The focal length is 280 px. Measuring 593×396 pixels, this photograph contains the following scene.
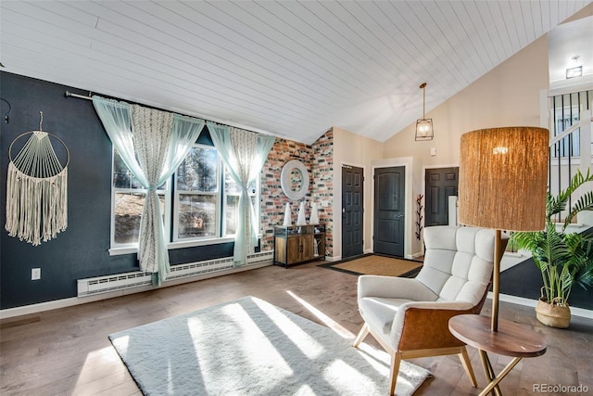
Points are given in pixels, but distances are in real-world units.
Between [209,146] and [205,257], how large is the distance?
1.76 metres

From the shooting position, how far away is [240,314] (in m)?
3.04

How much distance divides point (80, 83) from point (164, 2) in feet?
4.99

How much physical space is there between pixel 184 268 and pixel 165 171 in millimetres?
1442

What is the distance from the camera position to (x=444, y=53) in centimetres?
459

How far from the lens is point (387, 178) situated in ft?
21.3

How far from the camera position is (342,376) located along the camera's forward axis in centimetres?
197

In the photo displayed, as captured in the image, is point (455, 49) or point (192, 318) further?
point (455, 49)

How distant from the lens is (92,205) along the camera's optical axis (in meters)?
3.41

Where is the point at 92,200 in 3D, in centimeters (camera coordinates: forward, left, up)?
(341, 246, -3)

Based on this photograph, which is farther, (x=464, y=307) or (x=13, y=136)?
(x=13, y=136)

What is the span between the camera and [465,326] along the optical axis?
4.92ft

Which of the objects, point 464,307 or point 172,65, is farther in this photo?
point 172,65

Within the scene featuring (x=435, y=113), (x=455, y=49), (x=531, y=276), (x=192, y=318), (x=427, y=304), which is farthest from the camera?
(x=435, y=113)

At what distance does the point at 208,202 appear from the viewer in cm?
459

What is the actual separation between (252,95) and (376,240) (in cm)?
435

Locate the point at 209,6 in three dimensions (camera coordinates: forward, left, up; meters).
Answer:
(2.69, 0.82, 1.82)

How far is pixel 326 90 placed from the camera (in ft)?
14.8

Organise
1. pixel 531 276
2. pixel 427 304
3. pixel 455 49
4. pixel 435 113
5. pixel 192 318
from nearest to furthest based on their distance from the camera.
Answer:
pixel 427 304 < pixel 192 318 < pixel 531 276 < pixel 455 49 < pixel 435 113

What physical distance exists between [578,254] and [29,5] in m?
5.53

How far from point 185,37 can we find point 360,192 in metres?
4.62

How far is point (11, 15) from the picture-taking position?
2373 millimetres

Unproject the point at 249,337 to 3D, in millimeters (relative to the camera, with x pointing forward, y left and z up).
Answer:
(2555, 422, -1253)
